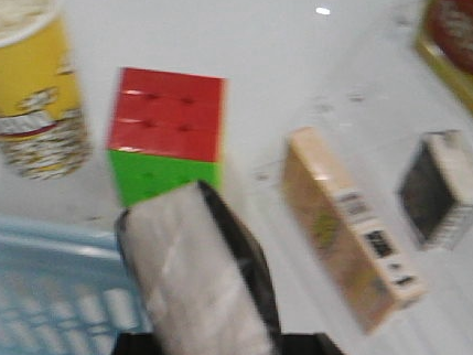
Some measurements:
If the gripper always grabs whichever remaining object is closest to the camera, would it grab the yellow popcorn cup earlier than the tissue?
no
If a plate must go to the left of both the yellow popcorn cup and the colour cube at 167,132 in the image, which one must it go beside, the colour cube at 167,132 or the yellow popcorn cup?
the yellow popcorn cup
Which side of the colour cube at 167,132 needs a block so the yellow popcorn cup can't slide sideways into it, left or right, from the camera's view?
left
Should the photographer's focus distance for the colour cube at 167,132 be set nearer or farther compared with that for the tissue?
farther
